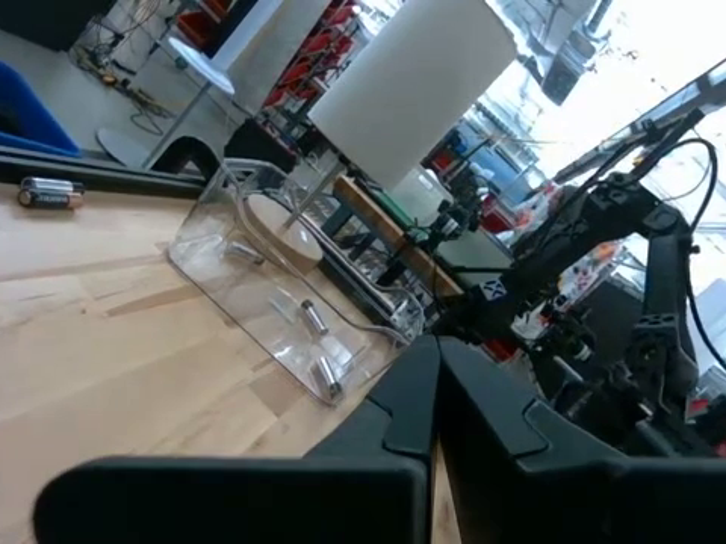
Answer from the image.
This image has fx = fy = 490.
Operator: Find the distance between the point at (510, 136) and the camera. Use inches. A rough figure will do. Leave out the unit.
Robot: 183
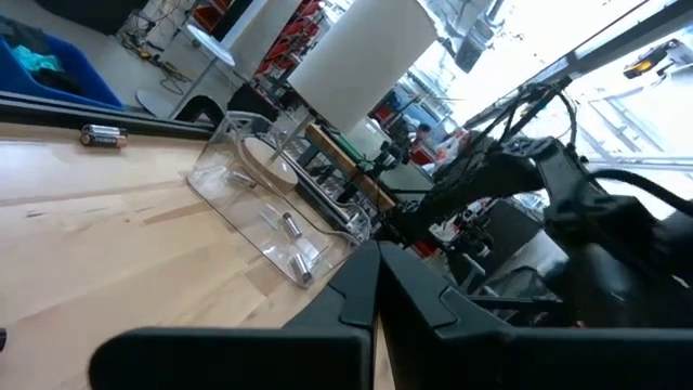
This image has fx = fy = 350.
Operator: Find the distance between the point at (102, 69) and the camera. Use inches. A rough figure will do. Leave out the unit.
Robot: 109
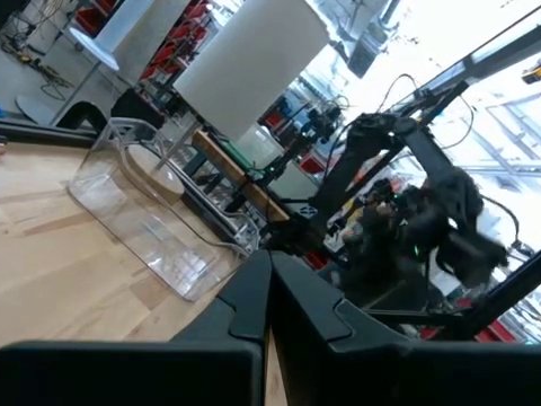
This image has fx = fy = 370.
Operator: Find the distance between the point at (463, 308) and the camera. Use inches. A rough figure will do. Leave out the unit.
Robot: 29
